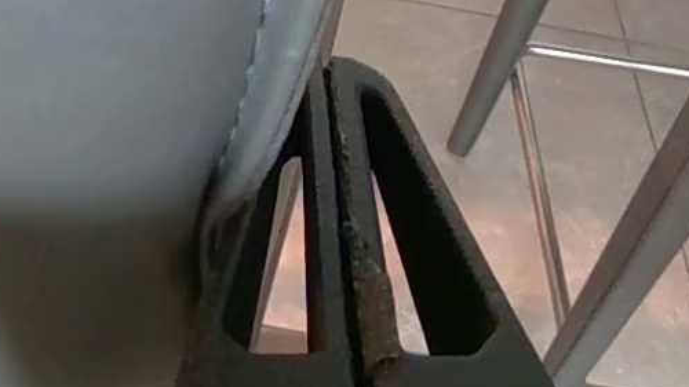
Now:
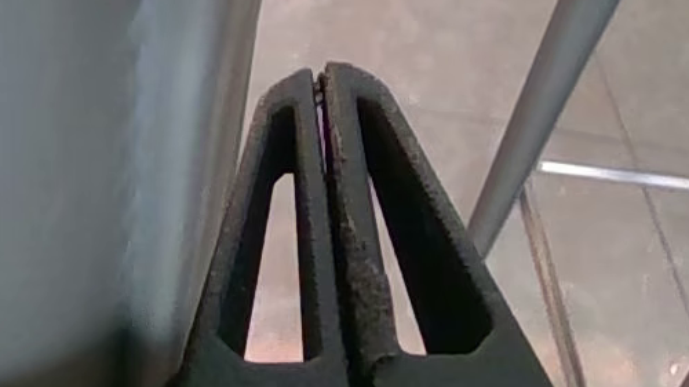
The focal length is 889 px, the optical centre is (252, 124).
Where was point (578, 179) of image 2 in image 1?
[569, 63]
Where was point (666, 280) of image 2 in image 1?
[648, 164]
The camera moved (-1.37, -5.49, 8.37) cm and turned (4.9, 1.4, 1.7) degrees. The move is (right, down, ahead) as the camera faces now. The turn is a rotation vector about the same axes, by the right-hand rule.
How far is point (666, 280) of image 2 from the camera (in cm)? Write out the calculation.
In image 1: (648, 164)
Lens distortion: small
With the camera's turn undone = (648, 164) rotated by (-4.9, -1.4, -1.7) degrees = (627, 228)
Shift in y = 228 − 280 = -52 px
Pixels from centre = 228 − 124 = 104 px
Depth = (focal length × move down − pixels from centre × move ahead) / shift = (889 × (-5.49) − 104 × 8.37) / (-52) = (-4880.61 − 870.48) / (-52) = -5751.09 / (-52) = 110.6 cm
